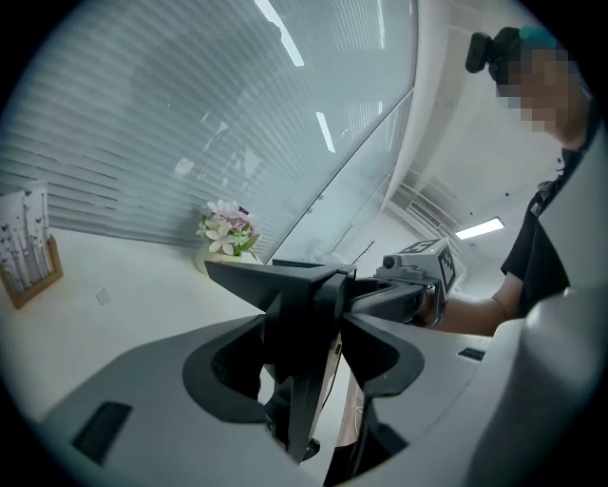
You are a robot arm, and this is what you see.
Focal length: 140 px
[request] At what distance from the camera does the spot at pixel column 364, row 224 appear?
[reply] 246.4 cm or so.
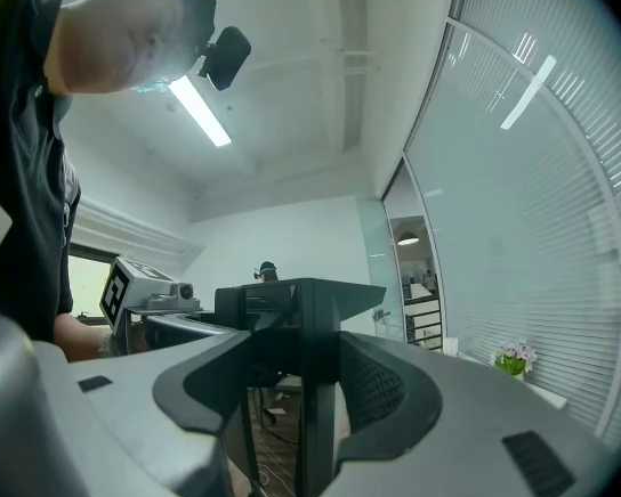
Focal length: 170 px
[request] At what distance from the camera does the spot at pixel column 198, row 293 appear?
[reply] 231.6 cm or so.
